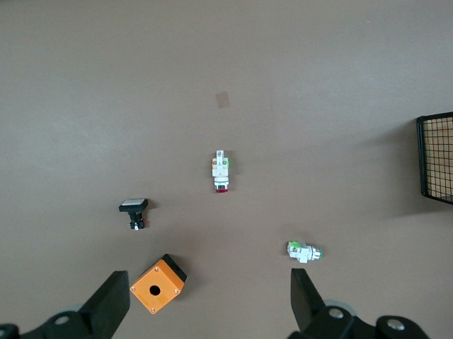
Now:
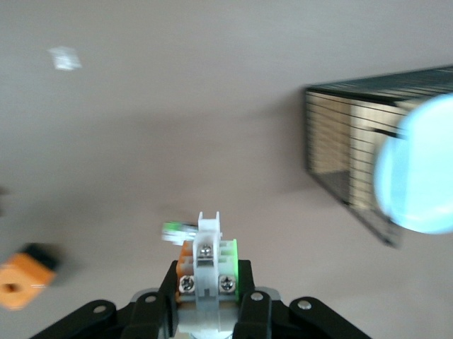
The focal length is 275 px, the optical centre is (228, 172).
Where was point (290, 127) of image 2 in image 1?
[405, 153]
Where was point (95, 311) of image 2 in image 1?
on the gripper
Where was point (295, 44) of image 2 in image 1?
[407, 83]
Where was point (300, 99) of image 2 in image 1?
[413, 128]
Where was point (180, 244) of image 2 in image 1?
[304, 261]
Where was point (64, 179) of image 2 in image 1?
[204, 196]
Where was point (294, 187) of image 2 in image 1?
[410, 211]
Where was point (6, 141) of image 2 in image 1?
[165, 162]
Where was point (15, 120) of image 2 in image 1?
[175, 145]
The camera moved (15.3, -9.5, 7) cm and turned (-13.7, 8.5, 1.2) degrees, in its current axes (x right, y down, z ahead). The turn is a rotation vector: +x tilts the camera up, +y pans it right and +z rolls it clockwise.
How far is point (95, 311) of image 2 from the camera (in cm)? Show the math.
In image 1: it moves with the camera, so can't triangulate
Estimated depth: about 10.6 cm
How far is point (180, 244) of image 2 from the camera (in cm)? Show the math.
In image 1: (304, 261)
Lens distortion: small
Without the rotation = (304, 261) rotated by (13.7, -8.5, -1.2) degrees = (260, 190)
Parallax in x = 260 - 180 = 80 px
Pixels from centre = 260 - 228 = 32 px
Depth = (focal length * move right - pixels from centre * move ahead) / parallax = (275 * 15.3 - 32 * 7) / 80 = (4207.5 - 224) / 80 = 3983.5 / 80 = 49.8 cm
